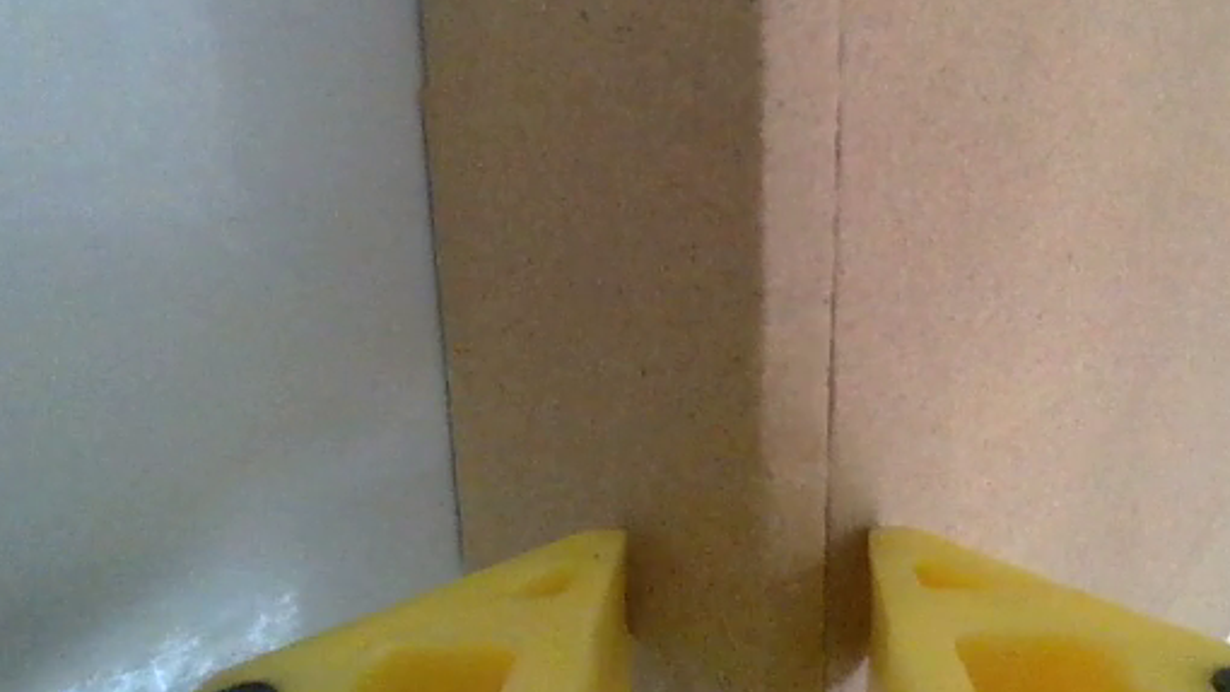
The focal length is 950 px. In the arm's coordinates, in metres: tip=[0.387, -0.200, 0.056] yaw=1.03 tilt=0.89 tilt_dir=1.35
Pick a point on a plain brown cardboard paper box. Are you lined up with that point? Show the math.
Plain brown cardboard paper box: at (908, 10)
Where the gripper would land if lowered straight down: (740, 578)
Gap right in the picture ~ 0.008 m
Gap up in the picture ~ 0.054 m
Picture right, in the arm's axes = (cos(yaw), sin(yaw)) = (cos(1.03), sin(1.03)) = (0.515, 0.857)
Picture up, in the arm's axes = (-sin(yaw), cos(yaw)) = (-0.857, 0.515)
Move = gap right * picture right + gap up * picture up = 0.008 * (0.515, 0.857) + 0.054 * (-0.857, 0.515) = (-0.042, 0.035) m
New position = tip + move = (0.387, -0.200) + (-0.042, 0.035) = (0.345, -0.165) m
Length of the move = sqrt((-0.042)**2 + 0.035**2) = 0.055 m
Lined up (within 0.02 m)? 0.055 >= 0.02, so no
